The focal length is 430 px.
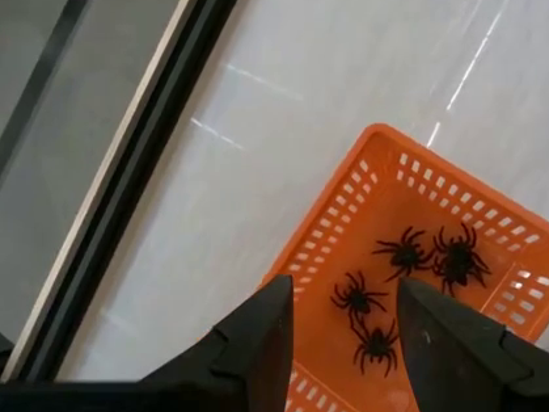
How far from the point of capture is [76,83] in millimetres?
1404

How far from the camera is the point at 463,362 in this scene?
67 mm

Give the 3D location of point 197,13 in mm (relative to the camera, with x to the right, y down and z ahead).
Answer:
(-51, -128, 291)

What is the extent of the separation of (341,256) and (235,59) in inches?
5.85

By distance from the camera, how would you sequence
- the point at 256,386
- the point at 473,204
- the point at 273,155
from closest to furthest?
the point at 256,386
the point at 473,204
the point at 273,155

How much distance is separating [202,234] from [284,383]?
7.97 inches

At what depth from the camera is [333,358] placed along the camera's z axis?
0.798 feet

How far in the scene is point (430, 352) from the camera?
0.263 ft

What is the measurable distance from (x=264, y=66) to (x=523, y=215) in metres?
0.18

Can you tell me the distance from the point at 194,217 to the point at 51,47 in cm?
144.1

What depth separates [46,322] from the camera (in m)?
0.30

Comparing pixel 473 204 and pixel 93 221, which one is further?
pixel 93 221

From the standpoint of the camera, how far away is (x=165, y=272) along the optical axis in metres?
0.29

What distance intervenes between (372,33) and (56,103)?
1401mm

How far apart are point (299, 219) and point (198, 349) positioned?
0.20 metres

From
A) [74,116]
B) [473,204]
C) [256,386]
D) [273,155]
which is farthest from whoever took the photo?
[74,116]

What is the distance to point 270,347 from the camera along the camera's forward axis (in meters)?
0.07

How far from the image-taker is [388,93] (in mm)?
254

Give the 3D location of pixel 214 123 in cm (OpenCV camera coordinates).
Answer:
(-3.9, -5.4, 28.9)

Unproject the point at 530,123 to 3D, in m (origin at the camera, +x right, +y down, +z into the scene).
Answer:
(0.143, -0.046, 0.227)

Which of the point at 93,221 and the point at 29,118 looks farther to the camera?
the point at 29,118

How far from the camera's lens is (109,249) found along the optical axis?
299mm

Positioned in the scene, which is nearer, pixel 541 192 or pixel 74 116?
pixel 541 192
